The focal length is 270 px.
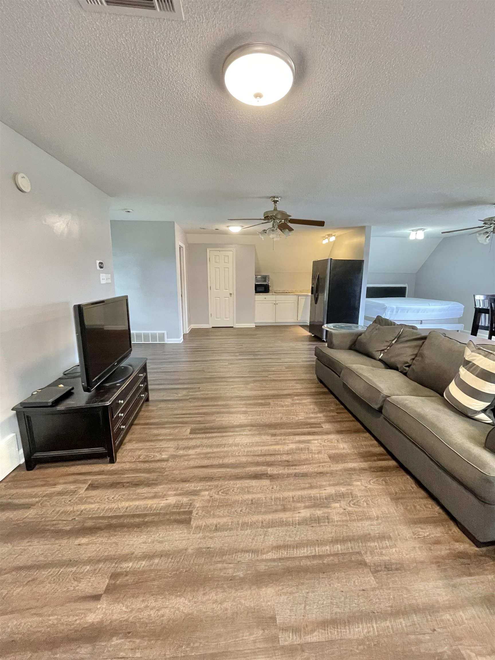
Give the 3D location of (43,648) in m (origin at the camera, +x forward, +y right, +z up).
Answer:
(1.02, -0.77, -1.20)

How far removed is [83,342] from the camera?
1.90m

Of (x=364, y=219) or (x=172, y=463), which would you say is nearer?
(x=172, y=463)

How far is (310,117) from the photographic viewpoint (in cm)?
169

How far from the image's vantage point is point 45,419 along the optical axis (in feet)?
6.19

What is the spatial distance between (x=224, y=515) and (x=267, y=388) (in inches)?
72.8

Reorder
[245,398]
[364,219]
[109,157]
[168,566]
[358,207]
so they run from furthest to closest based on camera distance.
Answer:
[364,219] > [358,207] > [245,398] > [109,157] > [168,566]

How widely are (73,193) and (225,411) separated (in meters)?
2.65

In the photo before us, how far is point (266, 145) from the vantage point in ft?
6.81

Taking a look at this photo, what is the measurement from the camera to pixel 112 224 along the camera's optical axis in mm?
4984

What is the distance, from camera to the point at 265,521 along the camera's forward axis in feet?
5.07

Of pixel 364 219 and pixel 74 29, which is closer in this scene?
pixel 74 29

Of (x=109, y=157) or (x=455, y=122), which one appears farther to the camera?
(x=109, y=157)

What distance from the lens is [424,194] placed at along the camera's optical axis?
130 inches

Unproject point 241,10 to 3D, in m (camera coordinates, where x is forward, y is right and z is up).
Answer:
(1.03, -0.02, 1.22)

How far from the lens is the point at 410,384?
7.73ft

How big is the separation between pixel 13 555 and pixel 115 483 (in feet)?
1.85

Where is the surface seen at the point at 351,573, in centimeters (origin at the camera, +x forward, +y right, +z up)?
(128, 49, -116)

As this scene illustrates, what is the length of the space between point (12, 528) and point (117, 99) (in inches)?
98.2

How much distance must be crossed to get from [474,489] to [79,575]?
6.46 ft

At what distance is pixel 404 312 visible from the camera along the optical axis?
6273 millimetres

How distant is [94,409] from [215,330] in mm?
4985

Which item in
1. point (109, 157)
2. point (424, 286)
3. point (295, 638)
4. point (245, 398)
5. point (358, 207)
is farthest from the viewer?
point (424, 286)
